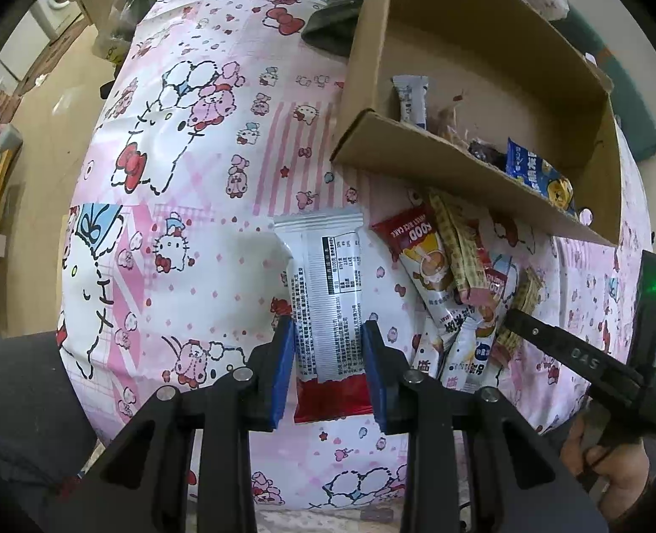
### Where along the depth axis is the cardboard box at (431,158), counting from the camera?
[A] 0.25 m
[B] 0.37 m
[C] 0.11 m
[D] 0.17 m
[C] 0.11 m

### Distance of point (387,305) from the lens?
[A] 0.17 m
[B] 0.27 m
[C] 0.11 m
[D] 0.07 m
[A] 0.17 m

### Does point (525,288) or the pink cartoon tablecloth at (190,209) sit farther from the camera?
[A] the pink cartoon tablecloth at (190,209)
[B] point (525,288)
[B] point (525,288)

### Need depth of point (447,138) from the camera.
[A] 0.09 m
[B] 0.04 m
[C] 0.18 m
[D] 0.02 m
[C] 0.18 m

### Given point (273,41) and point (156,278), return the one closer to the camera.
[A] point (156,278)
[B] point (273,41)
[A] point (156,278)

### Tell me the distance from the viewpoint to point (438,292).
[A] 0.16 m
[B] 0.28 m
[A] 0.16 m

